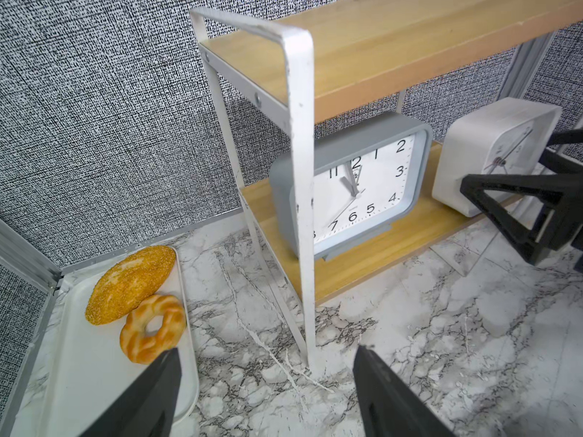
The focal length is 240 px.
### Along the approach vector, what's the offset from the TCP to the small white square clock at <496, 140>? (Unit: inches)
About 5.5 inches, forward only.

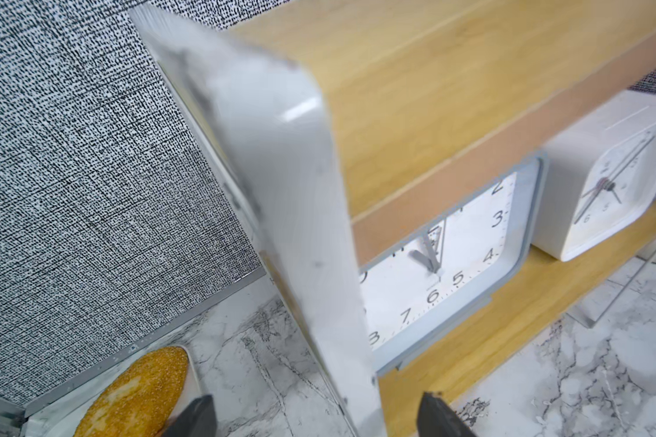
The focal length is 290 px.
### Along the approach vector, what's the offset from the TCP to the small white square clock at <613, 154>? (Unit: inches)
About 4.3 inches, forward only.

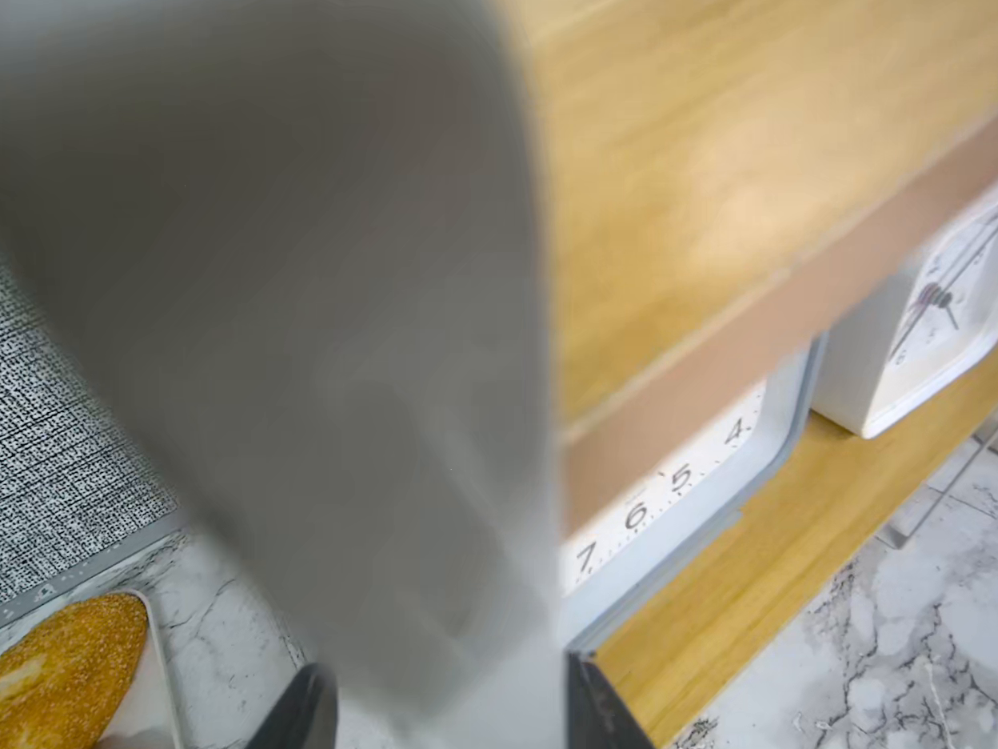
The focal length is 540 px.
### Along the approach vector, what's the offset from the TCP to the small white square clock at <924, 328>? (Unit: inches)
About 4.2 inches, forward only.

